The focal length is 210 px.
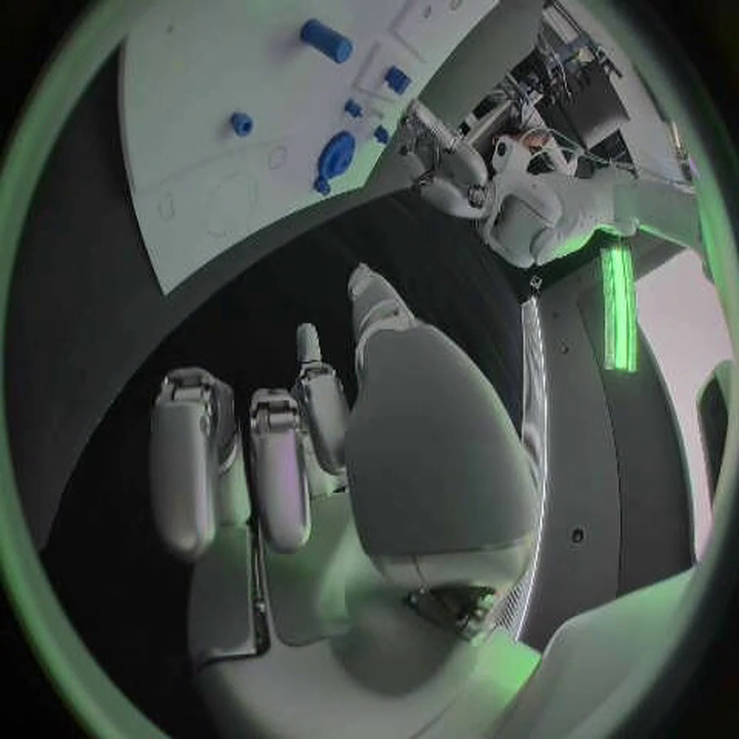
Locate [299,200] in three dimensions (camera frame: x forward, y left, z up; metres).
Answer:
(0.253, 0.092, 0.194)

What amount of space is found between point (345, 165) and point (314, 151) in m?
0.055

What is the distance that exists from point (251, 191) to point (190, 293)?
0.419 feet

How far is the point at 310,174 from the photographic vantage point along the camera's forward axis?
0.732 ft

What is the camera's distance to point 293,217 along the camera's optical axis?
0.966 feet

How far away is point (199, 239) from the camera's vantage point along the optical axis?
0.151 meters

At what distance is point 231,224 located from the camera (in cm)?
17.8

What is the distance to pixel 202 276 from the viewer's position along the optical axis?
20.5cm

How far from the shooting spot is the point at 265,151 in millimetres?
141

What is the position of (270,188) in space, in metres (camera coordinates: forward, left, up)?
(0.187, 0.106, 0.164)

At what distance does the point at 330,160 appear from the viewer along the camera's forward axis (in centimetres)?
21.4

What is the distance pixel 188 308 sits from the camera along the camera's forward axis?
212 millimetres

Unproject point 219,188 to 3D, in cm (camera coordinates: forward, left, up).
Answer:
(13.1, 12.8, 12.9)

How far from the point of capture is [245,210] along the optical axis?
0.181 metres
